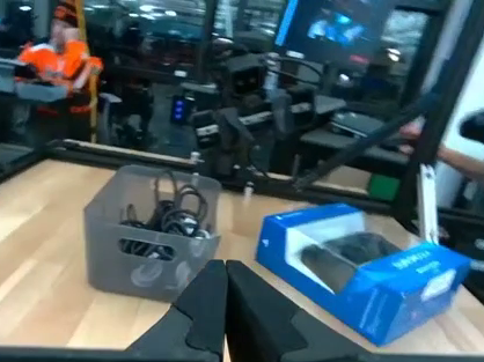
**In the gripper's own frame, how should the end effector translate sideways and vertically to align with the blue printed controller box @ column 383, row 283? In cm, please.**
17.9 cm right / 13.6 cm down

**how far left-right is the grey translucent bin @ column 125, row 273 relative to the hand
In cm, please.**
7.6 cm left

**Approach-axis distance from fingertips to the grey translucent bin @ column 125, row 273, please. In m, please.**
0.236 m

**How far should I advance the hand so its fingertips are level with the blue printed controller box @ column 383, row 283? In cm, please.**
22.3 cm

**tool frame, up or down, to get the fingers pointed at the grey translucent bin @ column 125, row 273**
down

